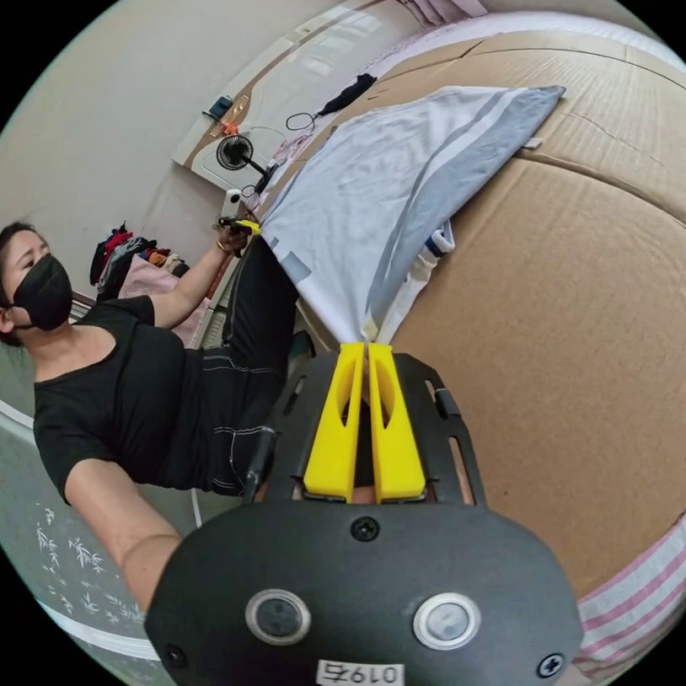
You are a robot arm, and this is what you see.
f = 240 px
### Compute the depth of the spot at (x=381, y=326) in camera coordinates. (Unit: cm) A rough figure will do. Digits only.
21

### Compute the depth of the spot at (x=404, y=190) in camera coordinates. (Unit: cm) A rough figure will do. Digits only.
24

### Compute the depth of the spot at (x=265, y=340) in camera coordinates. (Unit: cm) A rough figure will do. Digits only.
69

